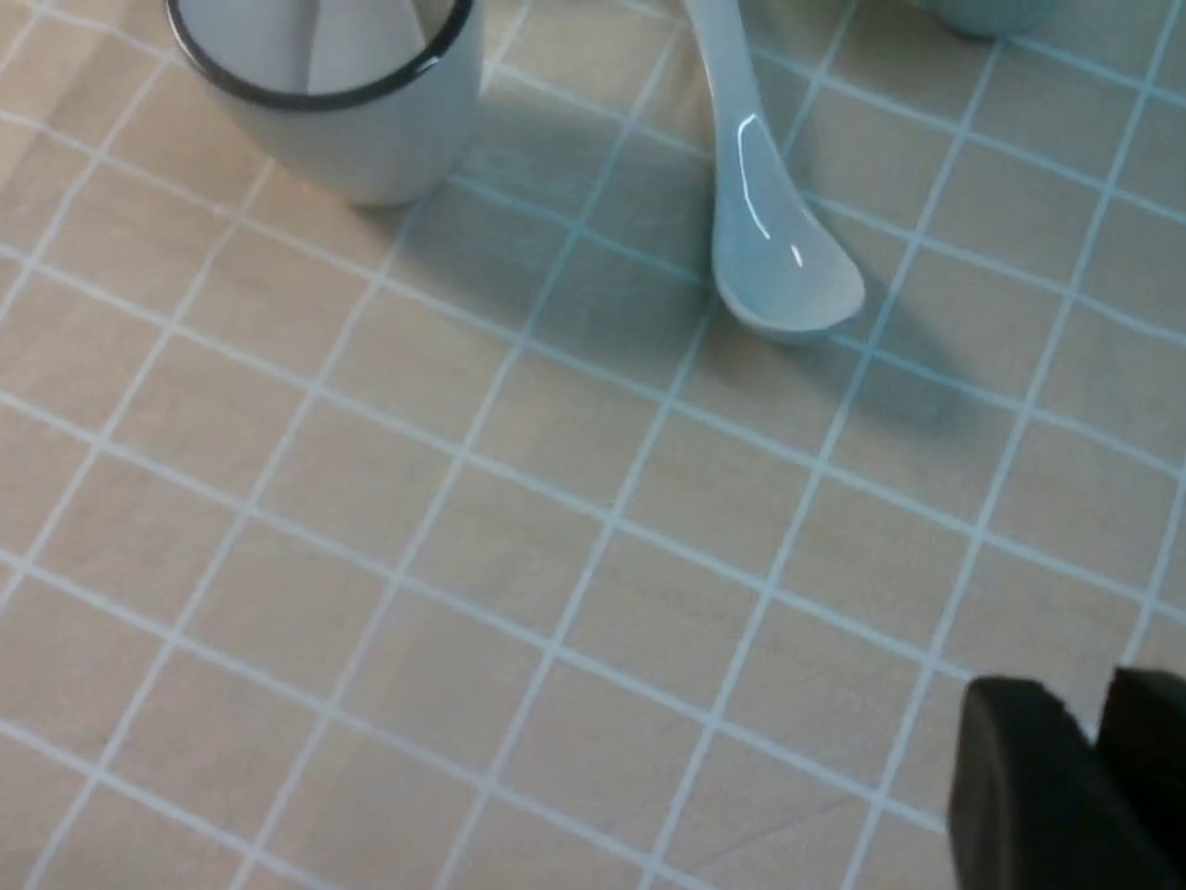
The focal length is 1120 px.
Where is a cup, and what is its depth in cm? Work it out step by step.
Position in the image: (331, 125)
Edge pixels: (220, 102), (477, 102)
Size in the image = 477 - 220 = 257 px
True size ~ 6.8 cm
Depth = focal length * true size / size in the image = 1120 * 6.8 / 257 = 29.6 cm
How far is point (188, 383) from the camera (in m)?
0.33
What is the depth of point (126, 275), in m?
0.34
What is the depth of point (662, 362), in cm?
33.3
